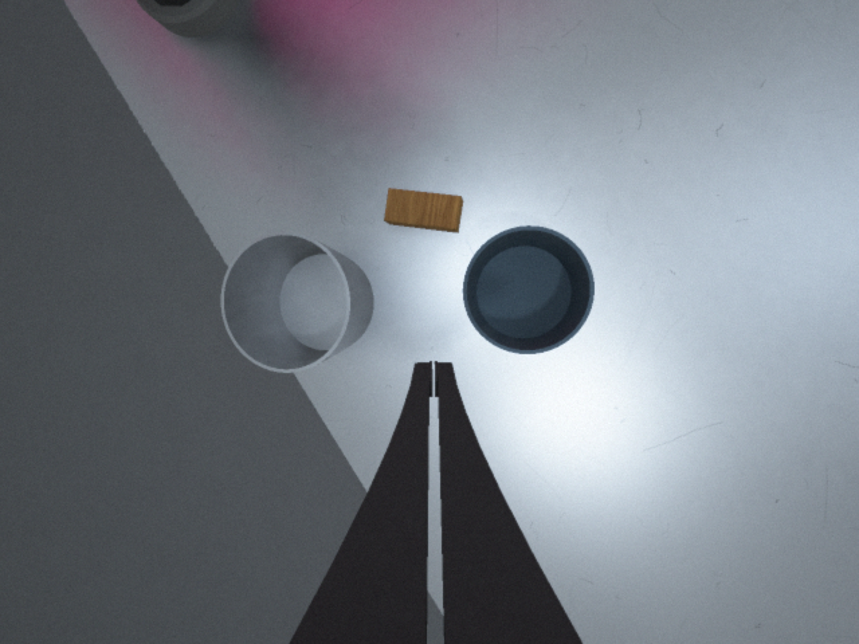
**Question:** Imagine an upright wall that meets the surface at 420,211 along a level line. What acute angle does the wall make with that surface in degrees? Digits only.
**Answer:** 90

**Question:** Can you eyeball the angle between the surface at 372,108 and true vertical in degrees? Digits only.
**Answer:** 90

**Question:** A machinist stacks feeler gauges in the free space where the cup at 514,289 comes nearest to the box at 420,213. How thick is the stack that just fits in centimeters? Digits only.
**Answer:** 2.7

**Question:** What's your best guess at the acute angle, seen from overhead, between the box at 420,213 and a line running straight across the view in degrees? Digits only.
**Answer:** 9

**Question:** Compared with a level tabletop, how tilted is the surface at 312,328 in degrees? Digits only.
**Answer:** 0

